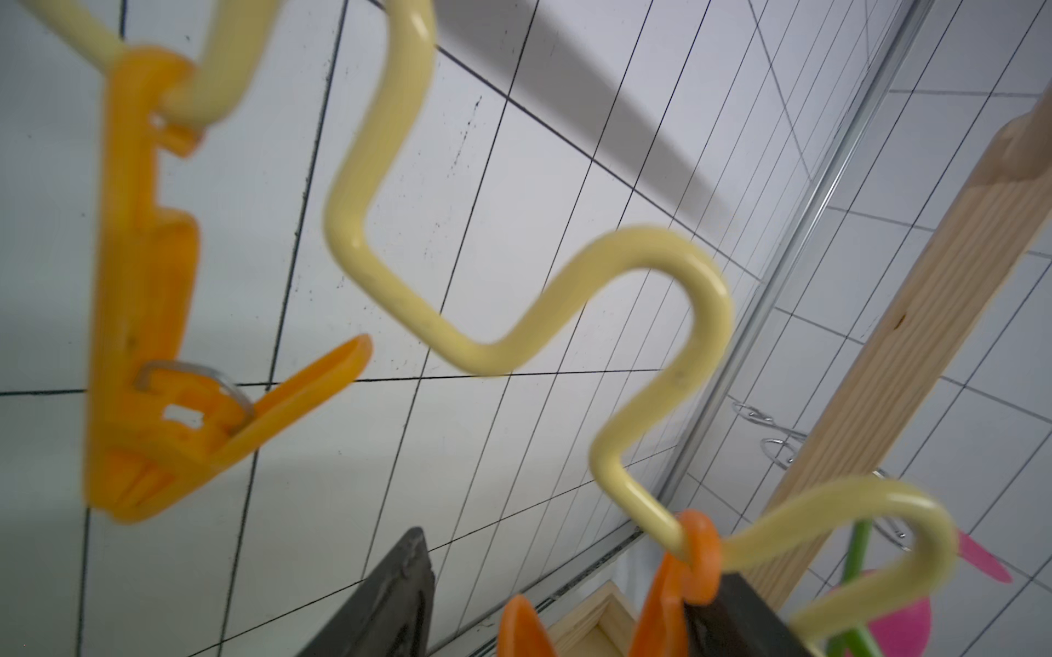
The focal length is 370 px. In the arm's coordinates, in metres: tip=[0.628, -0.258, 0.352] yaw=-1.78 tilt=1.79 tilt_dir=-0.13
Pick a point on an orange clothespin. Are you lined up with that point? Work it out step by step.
Orange clothespin: at (685, 582)
Going straight down, the gripper lands at: (522, 593)
Offset right in the image ≈ 0.020 m
Offset up in the image ≈ -0.025 m (as if seen from straight overhead; perspective puts the point's pixel above the landing spot)
Image right, in the arm's axes = (cos(yaw), sin(yaw)) = (cos(-1.78), sin(-1.78)) = (-0.208, -0.978)
Image up, in the arm's axes = (-sin(yaw), cos(yaw)) = (0.978, -0.208)
Move = offset right × image right + offset up × image up = 0.020 × (-0.208, -0.978) + (-0.025) × (0.978, -0.208) = (-0.029, -0.014) m
New position = tip + move = (0.628, -0.258) + (-0.029, -0.014) = (0.599, -0.272) m
Distance to move = √((-0.029)² + (-0.014)²) = 0.032 m
Lined up (within 0.02 m)? 0.032 ≥ 0.02, so no
